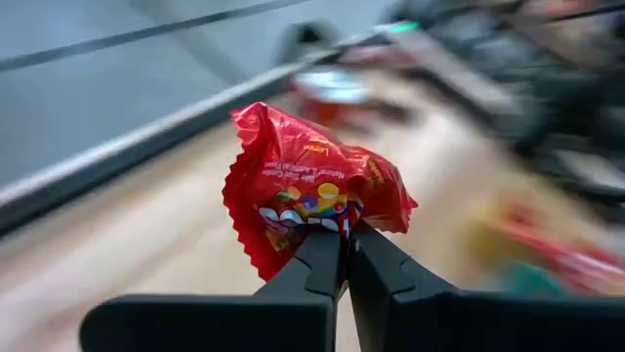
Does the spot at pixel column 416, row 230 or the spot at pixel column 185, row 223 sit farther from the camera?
spot at pixel column 416, row 230
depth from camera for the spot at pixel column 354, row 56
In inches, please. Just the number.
22.2
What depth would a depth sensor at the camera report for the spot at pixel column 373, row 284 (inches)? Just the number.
2.7
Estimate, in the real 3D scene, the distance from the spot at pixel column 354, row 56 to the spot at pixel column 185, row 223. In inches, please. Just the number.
16.5
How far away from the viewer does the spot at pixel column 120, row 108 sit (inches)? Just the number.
55.6
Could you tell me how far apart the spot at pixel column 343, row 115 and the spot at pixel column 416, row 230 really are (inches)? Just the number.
7.0
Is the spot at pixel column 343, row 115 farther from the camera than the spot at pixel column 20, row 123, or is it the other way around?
spot at pixel column 20, row 123
